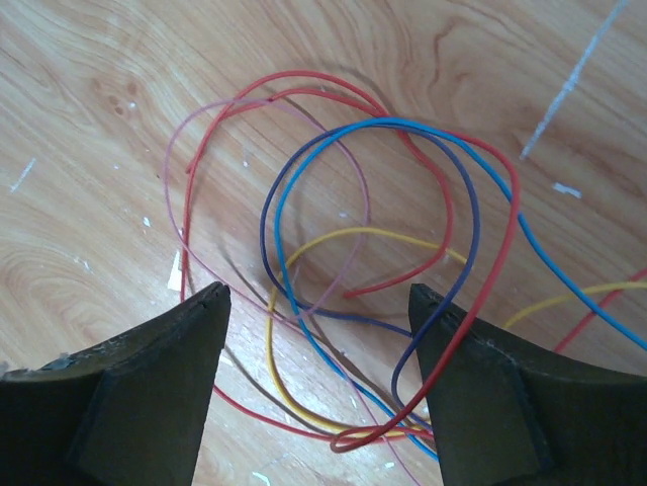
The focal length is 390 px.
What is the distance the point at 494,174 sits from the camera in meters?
0.142

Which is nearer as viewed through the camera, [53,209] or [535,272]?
[535,272]

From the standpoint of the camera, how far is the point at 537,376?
0.210ft

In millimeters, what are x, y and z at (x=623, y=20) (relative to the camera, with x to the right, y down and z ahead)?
(100, -72, 129)

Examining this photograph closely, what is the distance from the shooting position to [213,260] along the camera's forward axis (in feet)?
0.560

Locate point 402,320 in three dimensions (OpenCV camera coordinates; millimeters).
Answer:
(32, 31, 155)

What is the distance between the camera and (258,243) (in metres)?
0.165

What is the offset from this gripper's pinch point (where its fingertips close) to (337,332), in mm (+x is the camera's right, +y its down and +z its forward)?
(13, 18, 12)

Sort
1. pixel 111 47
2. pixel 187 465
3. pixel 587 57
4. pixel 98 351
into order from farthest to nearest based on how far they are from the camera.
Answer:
1. pixel 111 47
2. pixel 587 57
3. pixel 187 465
4. pixel 98 351

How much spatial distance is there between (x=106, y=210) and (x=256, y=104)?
8.6 cm

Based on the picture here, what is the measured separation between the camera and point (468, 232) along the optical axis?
0.479ft

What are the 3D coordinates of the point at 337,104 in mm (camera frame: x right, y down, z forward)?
(6, -52, 152)

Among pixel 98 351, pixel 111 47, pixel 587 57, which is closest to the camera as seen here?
pixel 98 351

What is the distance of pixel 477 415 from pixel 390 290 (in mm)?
72

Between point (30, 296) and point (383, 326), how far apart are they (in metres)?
0.175

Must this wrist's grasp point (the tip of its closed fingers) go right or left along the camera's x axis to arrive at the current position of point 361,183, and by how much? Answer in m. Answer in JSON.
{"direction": "right", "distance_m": 0.022}

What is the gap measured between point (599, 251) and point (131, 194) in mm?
189

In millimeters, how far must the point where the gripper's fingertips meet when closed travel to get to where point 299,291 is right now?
14

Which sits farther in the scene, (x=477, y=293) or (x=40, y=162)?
(x=40, y=162)

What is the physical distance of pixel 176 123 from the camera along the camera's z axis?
16.8 centimetres

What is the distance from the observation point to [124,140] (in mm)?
174

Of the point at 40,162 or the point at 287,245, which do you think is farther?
the point at 40,162

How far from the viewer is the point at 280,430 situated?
17.2 centimetres

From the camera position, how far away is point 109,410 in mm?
65

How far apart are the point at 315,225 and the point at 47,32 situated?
6.02 inches

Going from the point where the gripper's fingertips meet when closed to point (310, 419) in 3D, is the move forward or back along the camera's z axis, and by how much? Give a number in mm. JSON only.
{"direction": "forward", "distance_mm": 19}

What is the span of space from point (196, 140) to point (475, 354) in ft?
0.447
